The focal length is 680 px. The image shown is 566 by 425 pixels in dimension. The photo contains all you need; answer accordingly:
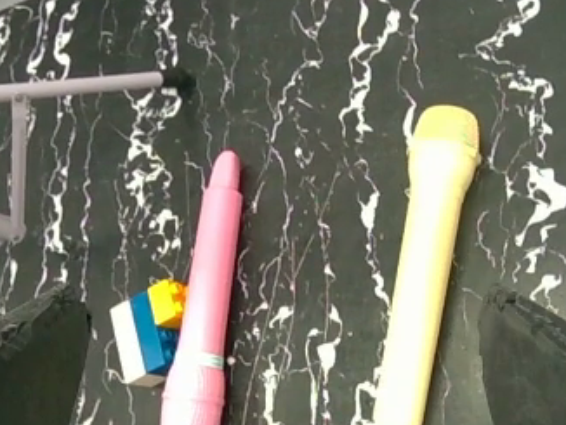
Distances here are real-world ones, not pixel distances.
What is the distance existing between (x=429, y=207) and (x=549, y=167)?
88mm

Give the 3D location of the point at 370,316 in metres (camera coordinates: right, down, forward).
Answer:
(0.062, 0.073, 0.480)

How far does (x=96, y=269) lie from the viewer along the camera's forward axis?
61.6 centimetres

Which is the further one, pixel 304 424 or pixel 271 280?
pixel 271 280

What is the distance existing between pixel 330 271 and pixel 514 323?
0.38 m

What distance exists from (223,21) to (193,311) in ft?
0.93

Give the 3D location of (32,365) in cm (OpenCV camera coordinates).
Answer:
(-4.3, 2.6, 11.7)

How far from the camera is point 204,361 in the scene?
492 mm

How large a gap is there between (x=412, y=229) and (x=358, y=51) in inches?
7.12

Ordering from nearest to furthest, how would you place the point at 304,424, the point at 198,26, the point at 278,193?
the point at 304,424, the point at 278,193, the point at 198,26

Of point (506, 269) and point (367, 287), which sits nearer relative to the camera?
point (506, 269)

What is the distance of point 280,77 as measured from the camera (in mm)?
586

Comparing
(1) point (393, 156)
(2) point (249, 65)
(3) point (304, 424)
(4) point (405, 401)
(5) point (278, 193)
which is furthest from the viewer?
(2) point (249, 65)

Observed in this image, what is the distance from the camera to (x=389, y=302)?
477 mm

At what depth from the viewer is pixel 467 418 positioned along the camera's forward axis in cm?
42.9

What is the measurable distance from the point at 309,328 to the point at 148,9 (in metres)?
0.39

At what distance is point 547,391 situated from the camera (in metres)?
0.11

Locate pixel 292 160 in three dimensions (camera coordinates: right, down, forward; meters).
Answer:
(0.008, -0.042, 0.553)

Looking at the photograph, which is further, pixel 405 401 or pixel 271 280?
pixel 271 280

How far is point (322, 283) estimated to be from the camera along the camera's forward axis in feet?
1.66

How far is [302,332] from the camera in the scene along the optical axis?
0.50 m

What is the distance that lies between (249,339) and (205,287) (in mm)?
52

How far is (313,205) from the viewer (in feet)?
1.74
